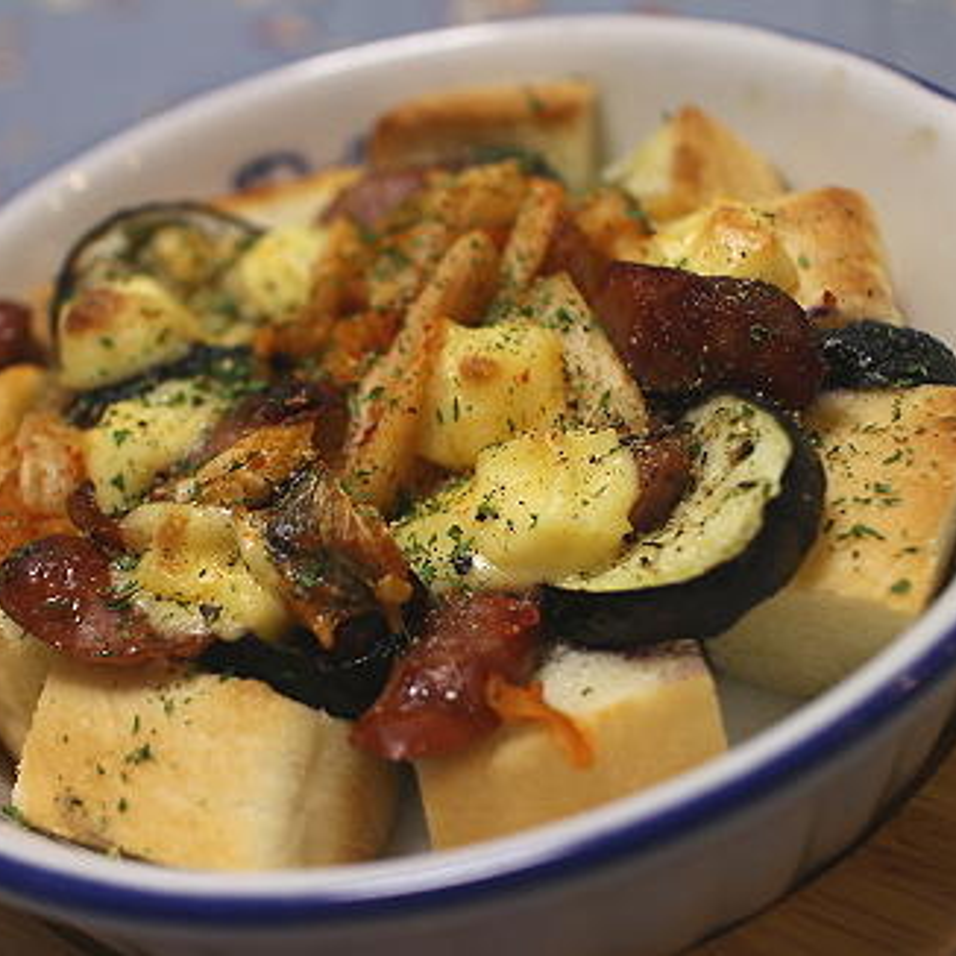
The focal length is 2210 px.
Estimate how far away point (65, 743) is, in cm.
30.3
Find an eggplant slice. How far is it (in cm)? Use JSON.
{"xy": [705, 538], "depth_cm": 27.9}
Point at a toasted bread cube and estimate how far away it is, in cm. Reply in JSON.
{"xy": [197, 772], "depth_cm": 28.9}
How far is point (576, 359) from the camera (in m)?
0.324
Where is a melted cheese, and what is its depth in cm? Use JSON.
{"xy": [526, 511], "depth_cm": 29.5}
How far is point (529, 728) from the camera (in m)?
0.275
